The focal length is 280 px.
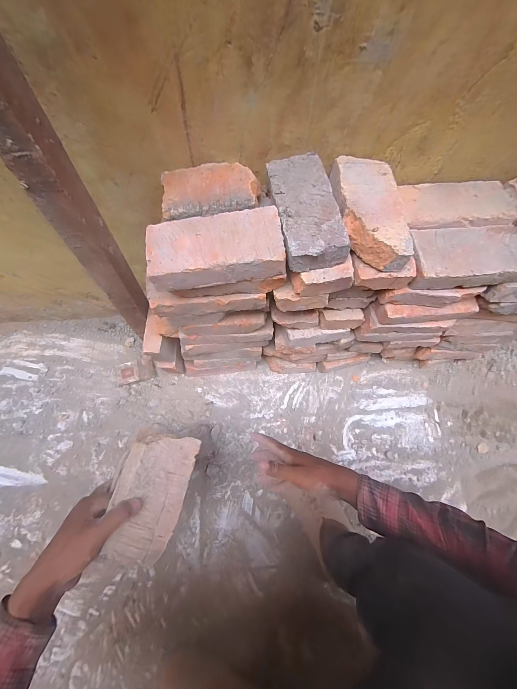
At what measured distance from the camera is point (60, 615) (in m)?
0.563

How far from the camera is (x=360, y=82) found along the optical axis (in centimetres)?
36.2

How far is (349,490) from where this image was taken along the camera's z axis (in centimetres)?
64.9

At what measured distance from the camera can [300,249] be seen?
373 millimetres

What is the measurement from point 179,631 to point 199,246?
71.3 cm

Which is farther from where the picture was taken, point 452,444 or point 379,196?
point 452,444

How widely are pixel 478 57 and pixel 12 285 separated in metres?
0.944

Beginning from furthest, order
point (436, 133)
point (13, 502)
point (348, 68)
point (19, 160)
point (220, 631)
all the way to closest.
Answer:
point (13, 502) > point (220, 631) > point (436, 133) > point (348, 68) > point (19, 160)

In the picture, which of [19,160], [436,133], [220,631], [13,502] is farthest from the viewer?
[13,502]

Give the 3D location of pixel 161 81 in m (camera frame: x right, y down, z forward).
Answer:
(-0.119, -0.320, 0.345)

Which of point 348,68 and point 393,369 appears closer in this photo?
point 348,68

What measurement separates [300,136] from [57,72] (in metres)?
0.307

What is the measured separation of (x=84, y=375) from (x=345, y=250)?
2.401ft

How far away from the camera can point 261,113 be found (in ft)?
1.264

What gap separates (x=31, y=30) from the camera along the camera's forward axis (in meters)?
0.298

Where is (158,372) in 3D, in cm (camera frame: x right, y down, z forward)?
(-26.9, 7.6, 76.2)

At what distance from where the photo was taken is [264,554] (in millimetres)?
604

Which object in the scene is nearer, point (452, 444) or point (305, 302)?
point (305, 302)

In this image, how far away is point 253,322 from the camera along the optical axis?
0.537 meters

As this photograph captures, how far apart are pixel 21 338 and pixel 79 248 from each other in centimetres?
58.9

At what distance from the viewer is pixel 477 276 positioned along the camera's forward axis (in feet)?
1.400

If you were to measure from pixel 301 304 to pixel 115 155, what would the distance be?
357mm

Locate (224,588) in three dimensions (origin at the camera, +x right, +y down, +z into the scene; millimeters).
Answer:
(-70, 500, 579)
